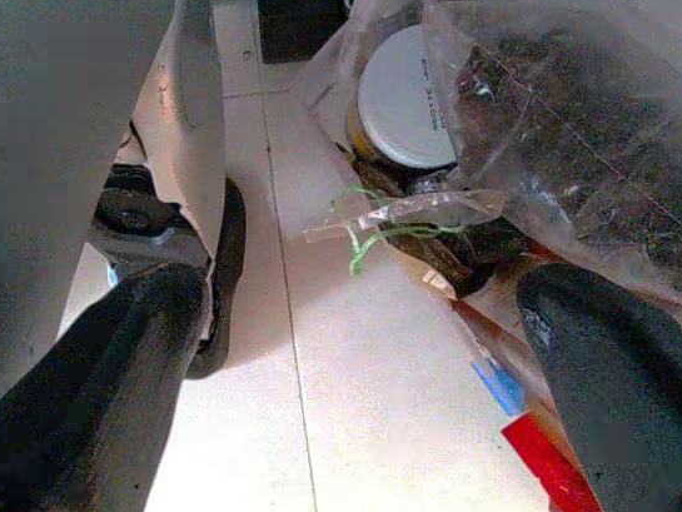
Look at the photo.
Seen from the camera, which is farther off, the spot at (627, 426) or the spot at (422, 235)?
the spot at (422, 235)

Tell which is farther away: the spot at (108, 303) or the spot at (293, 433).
the spot at (293, 433)

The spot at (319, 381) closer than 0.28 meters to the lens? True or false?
false

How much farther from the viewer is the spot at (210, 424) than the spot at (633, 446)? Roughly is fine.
0.45 meters

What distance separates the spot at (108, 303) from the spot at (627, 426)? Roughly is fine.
0.08 meters

